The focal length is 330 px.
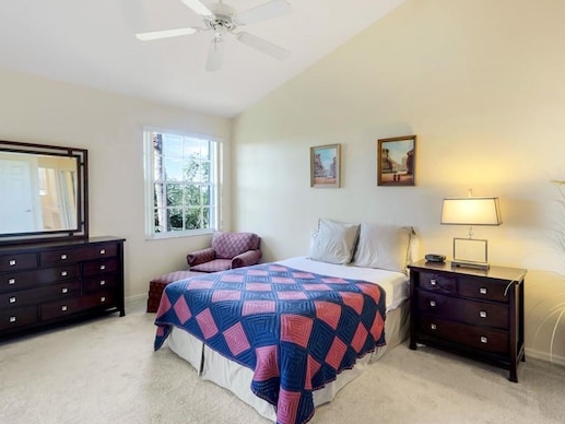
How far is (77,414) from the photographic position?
6.78ft

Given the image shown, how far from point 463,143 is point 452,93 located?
0.50 meters

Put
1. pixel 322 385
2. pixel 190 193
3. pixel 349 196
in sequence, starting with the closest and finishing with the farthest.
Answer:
pixel 322 385 < pixel 349 196 < pixel 190 193

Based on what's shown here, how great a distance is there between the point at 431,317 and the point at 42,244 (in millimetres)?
3756

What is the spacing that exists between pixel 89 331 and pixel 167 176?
2.19 meters

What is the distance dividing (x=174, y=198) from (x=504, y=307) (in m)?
4.05

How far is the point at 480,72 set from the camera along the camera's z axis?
2.99 m

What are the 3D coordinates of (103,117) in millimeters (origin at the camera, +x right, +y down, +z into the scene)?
(-2145, -1133, 3964)

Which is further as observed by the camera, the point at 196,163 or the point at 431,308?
the point at 196,163

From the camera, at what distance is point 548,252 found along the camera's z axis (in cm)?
274

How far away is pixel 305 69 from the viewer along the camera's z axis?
4.25 metres

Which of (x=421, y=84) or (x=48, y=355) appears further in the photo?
(x=421, y=84)

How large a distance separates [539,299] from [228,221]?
13.2 ft

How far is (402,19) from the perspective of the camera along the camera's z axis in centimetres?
341

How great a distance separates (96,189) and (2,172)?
89 centimetres

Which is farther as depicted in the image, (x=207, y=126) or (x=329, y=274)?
(x=207, y=126)

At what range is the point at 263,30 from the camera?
3.30 m

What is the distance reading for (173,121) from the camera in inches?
182

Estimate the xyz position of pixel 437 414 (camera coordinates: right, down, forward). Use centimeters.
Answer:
(97, 127, 208)

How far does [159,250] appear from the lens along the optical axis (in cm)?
457

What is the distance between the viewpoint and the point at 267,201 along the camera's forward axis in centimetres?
484

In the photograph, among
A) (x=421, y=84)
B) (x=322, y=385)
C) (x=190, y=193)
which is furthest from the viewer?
(x=190, y=193)

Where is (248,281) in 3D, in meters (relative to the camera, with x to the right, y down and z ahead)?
(-0.28, 0.58, 2.77)
